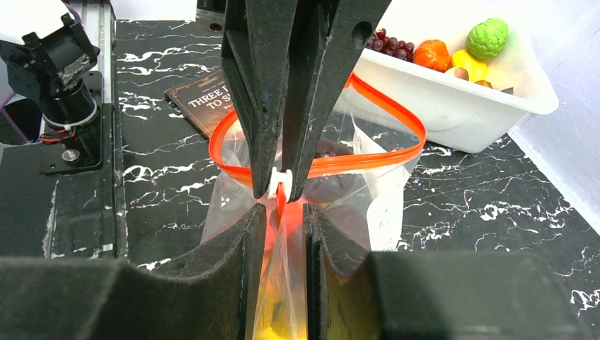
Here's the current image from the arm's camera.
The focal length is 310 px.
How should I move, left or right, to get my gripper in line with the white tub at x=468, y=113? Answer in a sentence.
To bring the tool in line with the white tub at x=468, y=113, nudge it right.
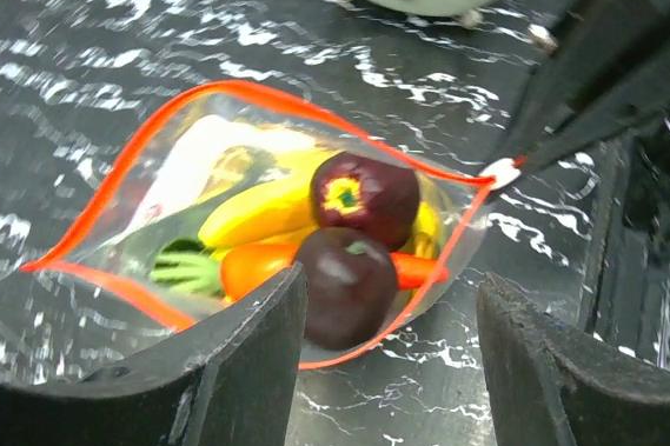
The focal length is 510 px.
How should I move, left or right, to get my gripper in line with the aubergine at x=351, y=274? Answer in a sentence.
To bring the tool in line with the aubergine at x=351, y=274, nudge it left.
